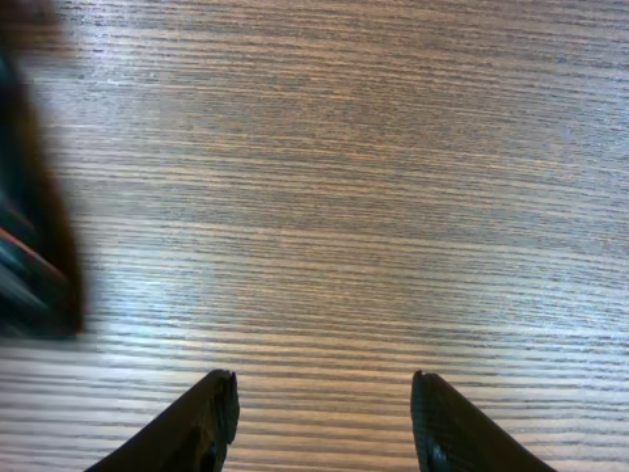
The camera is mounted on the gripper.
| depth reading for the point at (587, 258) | 16cm |
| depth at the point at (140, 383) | 19cm |
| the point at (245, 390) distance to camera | 19cm |
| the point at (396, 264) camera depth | 16cm |
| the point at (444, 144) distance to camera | 15cm |
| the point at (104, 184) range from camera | 15cm |
